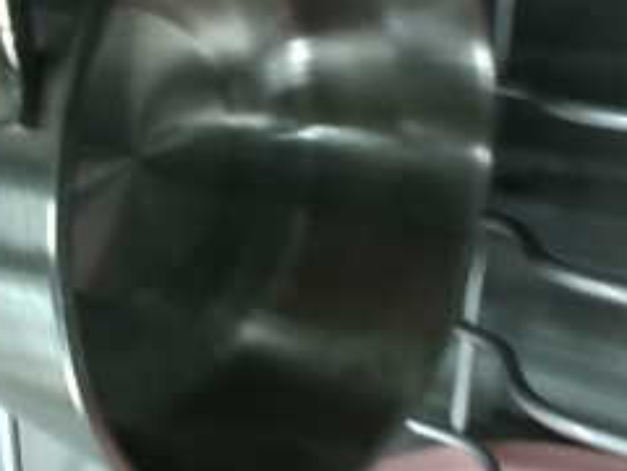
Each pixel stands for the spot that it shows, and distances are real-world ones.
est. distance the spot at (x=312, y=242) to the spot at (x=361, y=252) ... 1.3 cm
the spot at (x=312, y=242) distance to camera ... 20.0 cm
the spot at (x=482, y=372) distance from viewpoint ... 22.3 cm
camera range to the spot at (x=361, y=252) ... 19.6 cm
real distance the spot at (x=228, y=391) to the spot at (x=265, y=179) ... 5.4 cm
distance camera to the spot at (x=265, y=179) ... 20.0 cm
